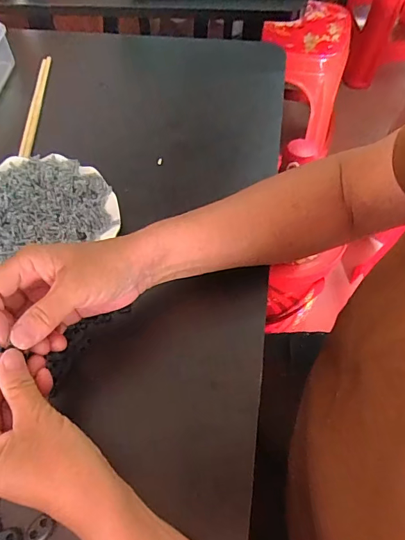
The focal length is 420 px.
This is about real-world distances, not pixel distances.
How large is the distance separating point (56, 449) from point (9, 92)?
515 mm

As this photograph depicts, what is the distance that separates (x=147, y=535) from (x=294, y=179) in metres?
0.303

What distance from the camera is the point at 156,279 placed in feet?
1.119

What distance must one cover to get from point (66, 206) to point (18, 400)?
0.221m

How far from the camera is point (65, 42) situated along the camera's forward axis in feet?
2.021

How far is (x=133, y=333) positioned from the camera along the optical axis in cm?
38.5

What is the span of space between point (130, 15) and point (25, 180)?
0.379m

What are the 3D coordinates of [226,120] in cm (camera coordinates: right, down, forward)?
(2.8, -18.7, 55.6)

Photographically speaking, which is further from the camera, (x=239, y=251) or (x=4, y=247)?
(x=4, y=247)

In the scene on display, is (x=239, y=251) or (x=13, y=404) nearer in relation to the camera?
(x=13, y=404)

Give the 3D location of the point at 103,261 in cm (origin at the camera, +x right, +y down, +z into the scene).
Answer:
(-7.3, -0.5, 30.2)

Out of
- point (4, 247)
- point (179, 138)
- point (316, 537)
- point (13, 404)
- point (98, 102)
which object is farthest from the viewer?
point (98, 102)

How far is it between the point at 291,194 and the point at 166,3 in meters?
0.461

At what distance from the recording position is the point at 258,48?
60.5 cm

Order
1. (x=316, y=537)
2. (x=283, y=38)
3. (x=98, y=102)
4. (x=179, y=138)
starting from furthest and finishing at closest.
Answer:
(x=283, y=38) → (x=98, y=102) → (x=179, y=138) → (x=316, y=537)

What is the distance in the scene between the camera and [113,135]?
69.5cm

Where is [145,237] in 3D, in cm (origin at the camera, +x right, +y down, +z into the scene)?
(-4.5, -2.4, 32.5)

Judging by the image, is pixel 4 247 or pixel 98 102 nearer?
pixel 4 247

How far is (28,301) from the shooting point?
0.316 metres

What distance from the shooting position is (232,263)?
37.3 centimetres

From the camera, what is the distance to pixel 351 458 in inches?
11.86

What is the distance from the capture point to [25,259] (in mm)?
296

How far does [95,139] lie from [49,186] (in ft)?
1.002
